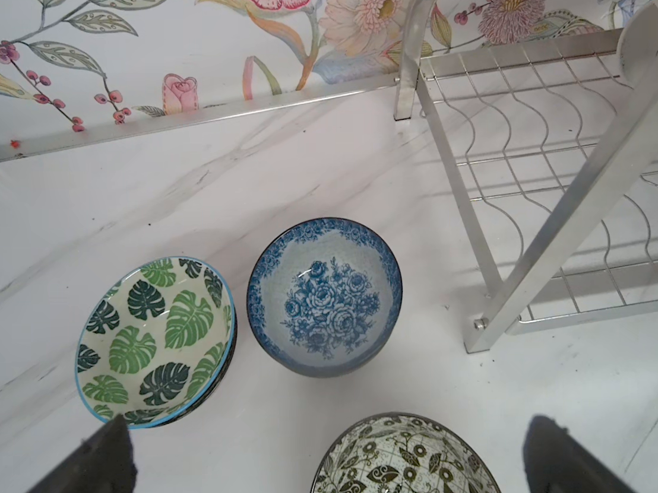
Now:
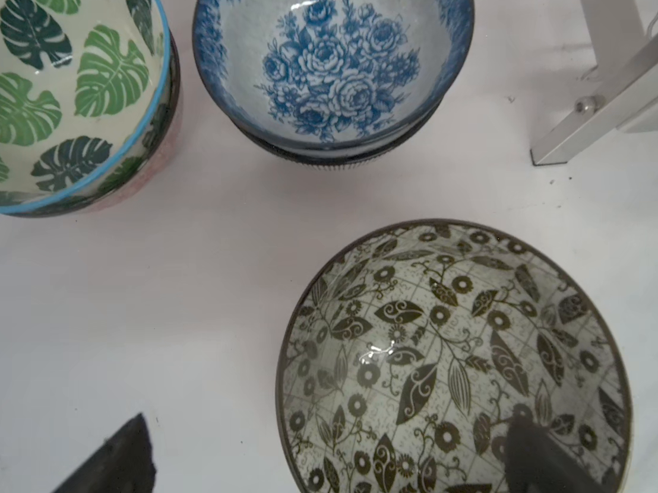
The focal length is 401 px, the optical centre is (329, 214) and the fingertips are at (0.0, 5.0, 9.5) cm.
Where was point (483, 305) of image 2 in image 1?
[435, 465]
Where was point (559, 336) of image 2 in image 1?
[476, 482]
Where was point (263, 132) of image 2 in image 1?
[289, 361]
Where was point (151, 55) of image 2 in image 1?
[216, 307]
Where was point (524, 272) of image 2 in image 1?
[446, 442]
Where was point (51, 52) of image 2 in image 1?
[153, 308]
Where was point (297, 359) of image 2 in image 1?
out of view
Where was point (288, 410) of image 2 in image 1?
out of view
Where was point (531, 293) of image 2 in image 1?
[455, 454]
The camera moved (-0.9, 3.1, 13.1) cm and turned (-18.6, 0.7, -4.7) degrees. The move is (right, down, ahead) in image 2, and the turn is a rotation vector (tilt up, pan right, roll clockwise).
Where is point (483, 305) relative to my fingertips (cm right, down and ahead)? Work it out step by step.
In image 1: (435, 465)
Lens distortion: small
Without the rotation = (435, 465) rotated by (18.6, -0.7, 4.7) degrees = (403, 316)
Shift in x = 403 - 483 = -80 px
Pixels from centre = 403 - 329 = 74 px
Depth = (focal length * move right - pixels from centre * move ahead) / shift = (401 * (-0.9) - 74 * 13.1) / (-80) = (-360.9 - 969.4) / (-80) = -1330.3 / (-80) = 16.6 cm
Right of the camera: about 6.4 cm
Down from the camera: about 3.5 cm
Offset = (right, down, depth) - fingertips = (6.4, 3.5, 16.6) - (0.0, 5.0, 9.5) = (6.4, -1.5, 7.1) cm
Is that point where the fingertips would close? no
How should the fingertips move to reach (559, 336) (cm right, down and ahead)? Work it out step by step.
In image 1: (476, 482)
Lens distortion: small
Without the rotation = (476, 482) rotated by (18.6, -0.7, 4.7) degrees = (436, 331)
Shift in x = 436 - 559 = -123 px
Pixels from centre = 436 - 329 = 107 px
Depth = (focal length * move right - pixels from centre * move ahead) / shift = (401 * (-0.9) - 107 * 13.1) / (-123) = (-360.9 - 1401.7) / (-123) = -1762.6 / (-123) = 14.3 cm
Right of the camera: about 8.2 cm
Down from the camera: about 4.1 cm
Offset = (right, down, depth) - fingertips = (8.2, 4.1, 14.3) - (0.0, 5.0, 9.5) = (8.2, -0.9, 4.8) cm
Is that point where the fingertips would close? no
